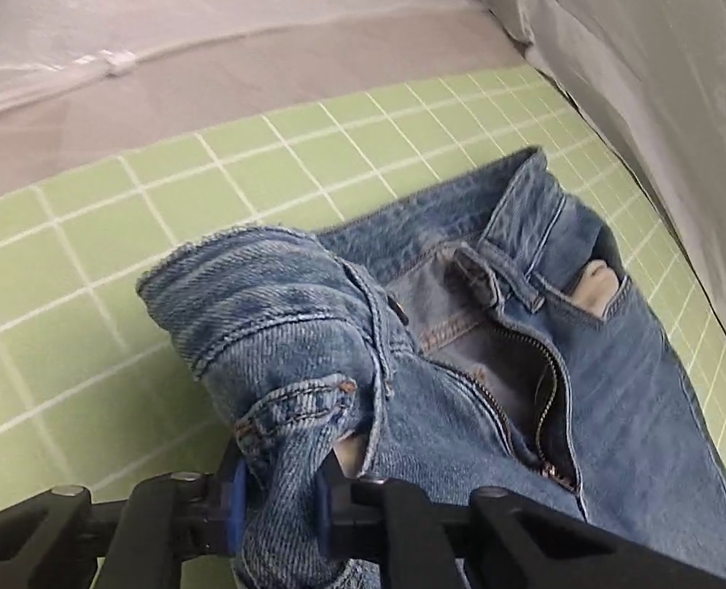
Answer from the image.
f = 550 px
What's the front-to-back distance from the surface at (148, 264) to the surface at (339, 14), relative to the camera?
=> ~0.185 m.
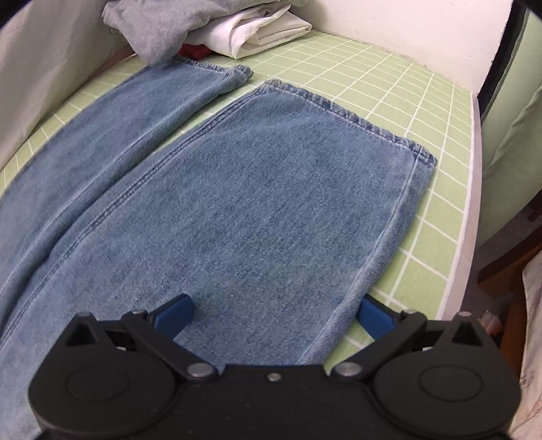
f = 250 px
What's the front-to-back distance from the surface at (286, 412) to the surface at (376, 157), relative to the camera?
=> ~0.169 m.
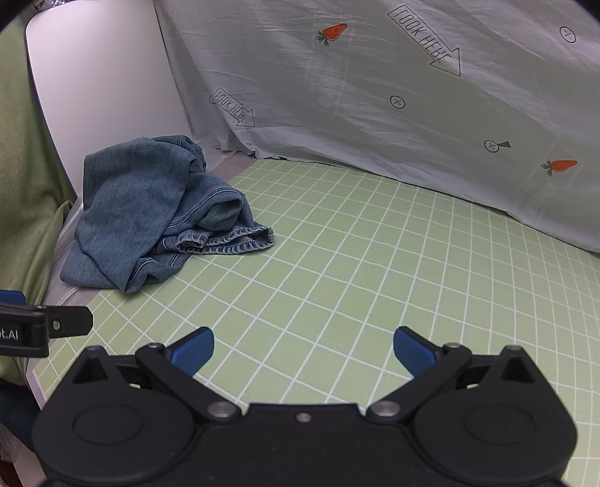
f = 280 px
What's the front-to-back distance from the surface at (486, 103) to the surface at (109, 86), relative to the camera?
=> ~0.139 m.
